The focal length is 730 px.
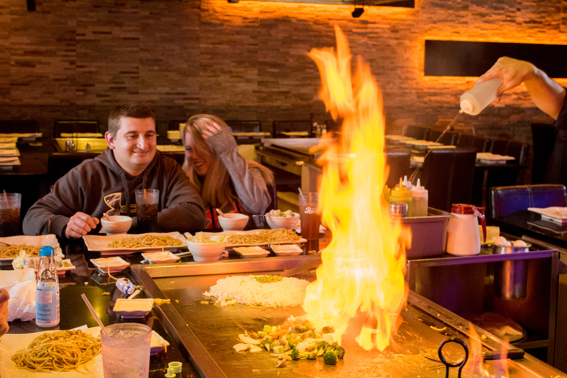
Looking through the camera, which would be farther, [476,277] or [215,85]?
[215,85]

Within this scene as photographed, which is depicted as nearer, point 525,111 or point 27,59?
point 27,59

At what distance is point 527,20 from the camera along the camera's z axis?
10.7m

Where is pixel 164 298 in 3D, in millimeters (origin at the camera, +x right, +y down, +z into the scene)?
(-382, 350, 2332)

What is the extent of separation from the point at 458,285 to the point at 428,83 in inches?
292

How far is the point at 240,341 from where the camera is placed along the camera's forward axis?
200 centimetres

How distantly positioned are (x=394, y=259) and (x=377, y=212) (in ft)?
0.72

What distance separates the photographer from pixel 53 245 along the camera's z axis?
112 inches

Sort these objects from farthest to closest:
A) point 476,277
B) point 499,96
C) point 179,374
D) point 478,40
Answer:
point 478,40
point 476,277
point 499,96
point 179,374

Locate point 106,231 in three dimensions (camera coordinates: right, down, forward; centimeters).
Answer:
(-78, 19, 318)

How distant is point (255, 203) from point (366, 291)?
1877 millimetres

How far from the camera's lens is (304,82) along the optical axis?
32.2ft

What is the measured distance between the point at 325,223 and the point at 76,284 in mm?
1199

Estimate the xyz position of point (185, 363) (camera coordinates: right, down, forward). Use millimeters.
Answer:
(-248, 439, 1844)

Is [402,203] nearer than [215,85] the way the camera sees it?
Yes

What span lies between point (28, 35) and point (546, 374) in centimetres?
805

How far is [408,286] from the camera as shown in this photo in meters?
2.56

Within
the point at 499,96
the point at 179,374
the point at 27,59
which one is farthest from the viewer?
the point at 27,59

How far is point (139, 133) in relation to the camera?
3.67m

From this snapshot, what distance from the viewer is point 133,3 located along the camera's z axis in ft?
29.0

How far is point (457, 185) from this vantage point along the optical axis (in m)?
6.58

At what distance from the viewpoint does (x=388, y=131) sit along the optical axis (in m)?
10.2

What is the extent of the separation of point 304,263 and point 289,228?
60 cm
